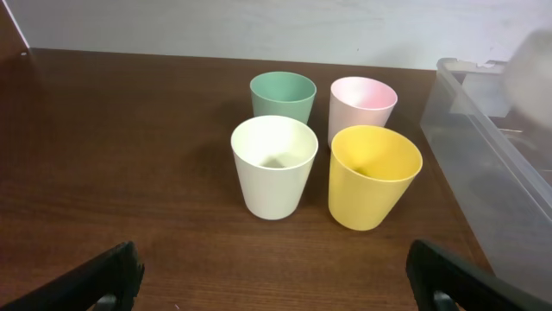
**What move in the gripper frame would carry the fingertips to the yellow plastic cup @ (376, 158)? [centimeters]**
10.2 cm right, 5.6 cm down and 18.6 cm forward.

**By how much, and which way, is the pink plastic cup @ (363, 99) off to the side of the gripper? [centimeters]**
11.1 cm right.

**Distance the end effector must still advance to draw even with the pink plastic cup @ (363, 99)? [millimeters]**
286 mm.

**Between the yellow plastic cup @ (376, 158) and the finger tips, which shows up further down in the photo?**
The finger tips.

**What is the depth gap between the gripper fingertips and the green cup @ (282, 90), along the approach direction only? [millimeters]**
297 mm.

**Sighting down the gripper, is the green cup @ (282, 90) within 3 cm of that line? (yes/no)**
Yes.

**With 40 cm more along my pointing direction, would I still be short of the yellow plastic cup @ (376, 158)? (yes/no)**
No.

